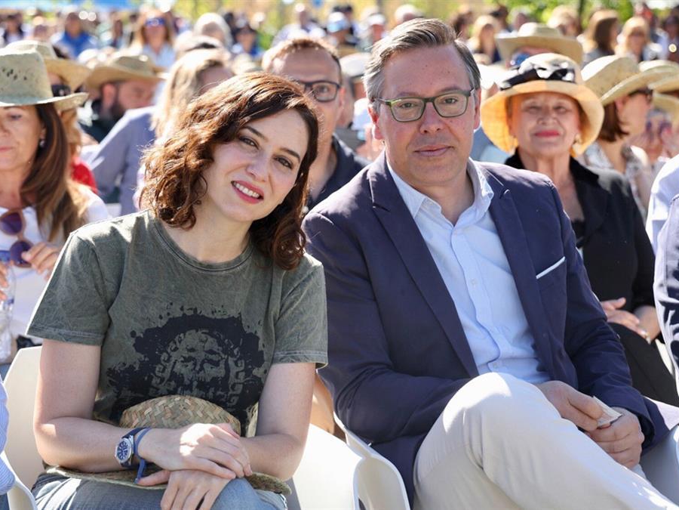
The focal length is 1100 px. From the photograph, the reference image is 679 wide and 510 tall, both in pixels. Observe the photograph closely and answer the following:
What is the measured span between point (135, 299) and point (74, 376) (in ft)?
0.81

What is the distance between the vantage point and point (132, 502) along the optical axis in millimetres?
2631

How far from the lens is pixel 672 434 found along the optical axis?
3.20 metres

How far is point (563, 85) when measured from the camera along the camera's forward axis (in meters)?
4.85

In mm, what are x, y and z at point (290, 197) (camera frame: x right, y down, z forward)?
(-141, -163, 3134)

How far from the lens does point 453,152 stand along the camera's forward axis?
347 cm

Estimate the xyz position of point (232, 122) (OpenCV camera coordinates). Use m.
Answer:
(-0.28, -0.35, 2.89)

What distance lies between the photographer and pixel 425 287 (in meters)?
3.29

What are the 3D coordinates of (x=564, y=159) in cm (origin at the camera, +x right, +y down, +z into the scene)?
(97, -41, 477)

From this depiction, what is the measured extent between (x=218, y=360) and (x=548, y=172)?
2.30m

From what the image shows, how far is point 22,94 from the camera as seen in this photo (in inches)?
183

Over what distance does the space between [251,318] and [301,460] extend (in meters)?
0.44

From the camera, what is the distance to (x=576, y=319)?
3547 millimetres

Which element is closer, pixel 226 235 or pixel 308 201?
pixel 226 235

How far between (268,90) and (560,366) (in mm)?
1236

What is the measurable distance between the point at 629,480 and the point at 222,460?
1.01m

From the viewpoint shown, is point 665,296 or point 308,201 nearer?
point 665,296

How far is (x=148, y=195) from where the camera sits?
299 centimetres

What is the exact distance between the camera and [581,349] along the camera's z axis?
139 inches

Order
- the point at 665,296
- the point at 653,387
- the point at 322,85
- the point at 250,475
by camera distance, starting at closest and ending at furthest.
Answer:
the point at 250,475 < the point at 665,296 < the point at 653,387 < the point at 322,85

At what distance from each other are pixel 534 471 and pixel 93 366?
45.2 inches

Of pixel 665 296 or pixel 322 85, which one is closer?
pixel 665 296

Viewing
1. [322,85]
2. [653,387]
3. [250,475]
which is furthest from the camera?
[322,85]
